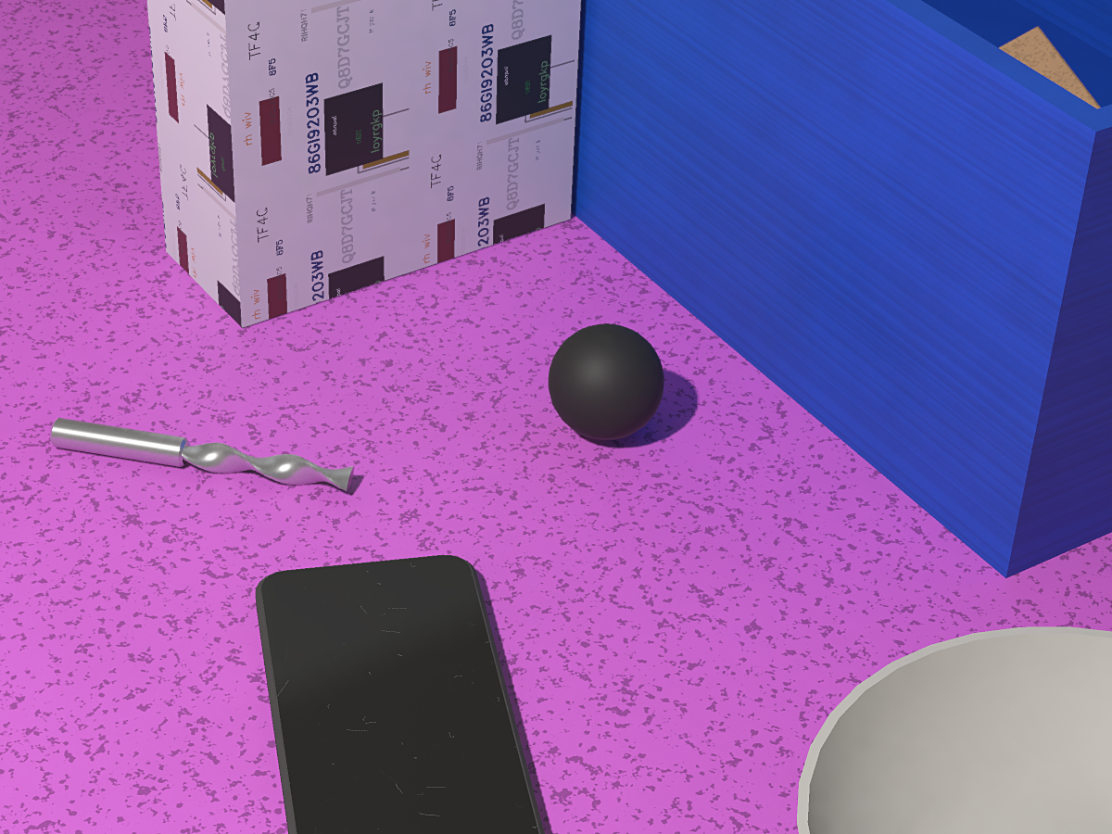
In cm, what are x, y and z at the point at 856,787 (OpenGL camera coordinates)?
(8.6, -10.6, -66.0)

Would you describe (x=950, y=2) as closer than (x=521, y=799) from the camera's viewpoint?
No

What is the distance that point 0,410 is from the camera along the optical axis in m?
0.82

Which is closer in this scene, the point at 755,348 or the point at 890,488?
the point at 890,488

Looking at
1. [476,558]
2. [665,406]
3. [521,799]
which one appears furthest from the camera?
[665,406]

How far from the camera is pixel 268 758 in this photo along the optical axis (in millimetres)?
690

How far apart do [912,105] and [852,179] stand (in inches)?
1.80

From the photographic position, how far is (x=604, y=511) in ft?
2.60

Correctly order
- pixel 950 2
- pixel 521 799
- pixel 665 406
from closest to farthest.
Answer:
pixel 521 799
pixel 665 406
pixel 950 2

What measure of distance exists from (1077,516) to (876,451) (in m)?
0.08

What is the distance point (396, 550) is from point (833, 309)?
176 millimetres

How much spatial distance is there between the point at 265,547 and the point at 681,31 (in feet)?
0.79

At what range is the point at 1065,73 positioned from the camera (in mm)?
872

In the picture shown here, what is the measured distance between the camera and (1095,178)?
68.1 cm

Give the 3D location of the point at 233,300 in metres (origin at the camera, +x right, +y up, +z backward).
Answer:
(-0.121, 0.044, -0.868)

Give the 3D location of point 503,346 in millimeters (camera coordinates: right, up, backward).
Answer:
(-20, 27, -868)

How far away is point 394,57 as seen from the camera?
845mm

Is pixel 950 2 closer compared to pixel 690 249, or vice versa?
pixel 690 249

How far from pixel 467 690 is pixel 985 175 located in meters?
0.23

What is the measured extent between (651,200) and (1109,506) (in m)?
0.22

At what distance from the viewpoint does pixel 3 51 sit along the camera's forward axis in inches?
40.92

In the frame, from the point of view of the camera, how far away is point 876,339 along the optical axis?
792mm

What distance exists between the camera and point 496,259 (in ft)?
3.00
